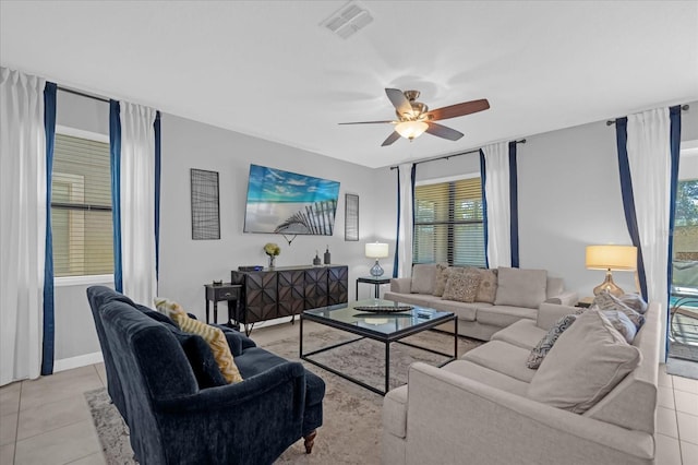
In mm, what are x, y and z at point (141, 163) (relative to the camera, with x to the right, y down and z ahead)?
(-2255, -752, 3598)

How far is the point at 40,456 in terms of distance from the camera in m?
1.91

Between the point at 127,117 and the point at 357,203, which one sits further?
the point at 357,203

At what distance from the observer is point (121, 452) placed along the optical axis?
1950 mm

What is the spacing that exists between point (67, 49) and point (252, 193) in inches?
93.0

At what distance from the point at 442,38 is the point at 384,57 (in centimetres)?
45

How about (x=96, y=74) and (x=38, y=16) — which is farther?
(x=96, y=74)

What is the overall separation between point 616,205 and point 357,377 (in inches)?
142

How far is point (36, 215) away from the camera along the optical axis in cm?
300

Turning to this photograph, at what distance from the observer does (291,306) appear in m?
4.58

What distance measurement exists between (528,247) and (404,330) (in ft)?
9.28

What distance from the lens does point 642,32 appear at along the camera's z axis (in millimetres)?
2260

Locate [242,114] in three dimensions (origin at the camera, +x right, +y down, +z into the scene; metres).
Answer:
(-1.24, -1.38, 3.86)

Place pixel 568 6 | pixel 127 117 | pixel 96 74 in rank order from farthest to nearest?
pixel 127 117 → pixel 96 74 → pixel 568 6

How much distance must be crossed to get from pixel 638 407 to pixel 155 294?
13.2 feet

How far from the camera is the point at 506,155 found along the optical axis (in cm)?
475

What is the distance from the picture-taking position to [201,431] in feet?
4.50

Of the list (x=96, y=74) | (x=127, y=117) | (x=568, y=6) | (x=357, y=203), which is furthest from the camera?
(x=357, y=203)

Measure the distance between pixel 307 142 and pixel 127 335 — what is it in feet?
13.3

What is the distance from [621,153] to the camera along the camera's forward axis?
12.6ft

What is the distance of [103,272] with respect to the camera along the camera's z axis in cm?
353

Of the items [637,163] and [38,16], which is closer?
[38,16]

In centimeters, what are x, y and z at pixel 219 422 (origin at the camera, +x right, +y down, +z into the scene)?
(-55, 82, 142)
